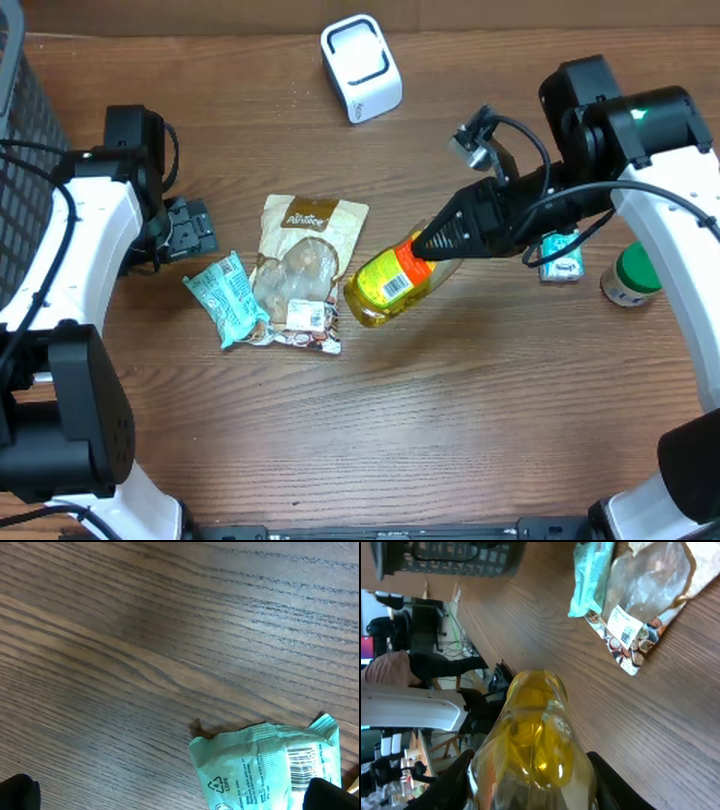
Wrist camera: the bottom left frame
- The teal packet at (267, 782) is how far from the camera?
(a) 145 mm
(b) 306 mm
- (a)
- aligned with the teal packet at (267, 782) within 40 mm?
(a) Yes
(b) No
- (b)
